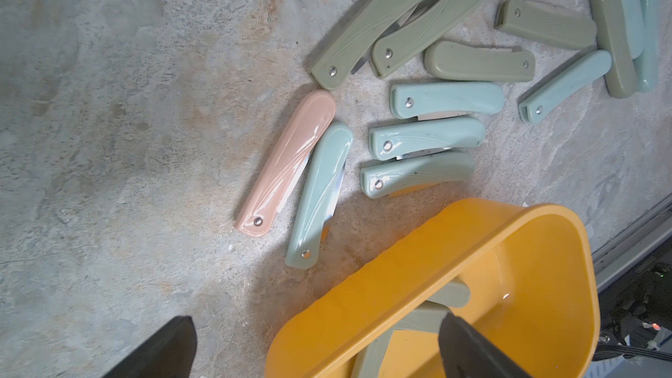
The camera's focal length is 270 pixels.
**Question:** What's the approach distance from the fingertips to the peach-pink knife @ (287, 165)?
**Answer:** Looks like 0.084 meters.

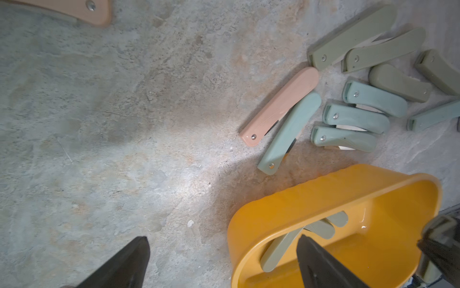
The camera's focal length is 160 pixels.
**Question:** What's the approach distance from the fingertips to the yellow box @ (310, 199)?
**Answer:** Looks like 0.060 meters.

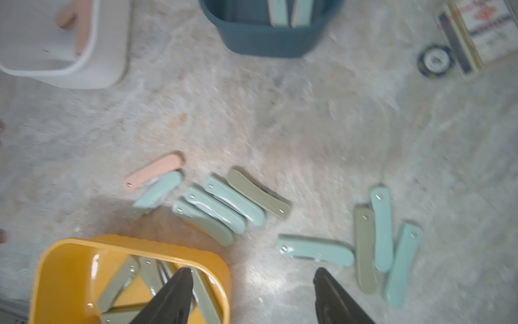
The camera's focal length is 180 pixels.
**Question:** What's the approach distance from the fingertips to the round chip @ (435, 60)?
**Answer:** Looks like 0.206 meters.

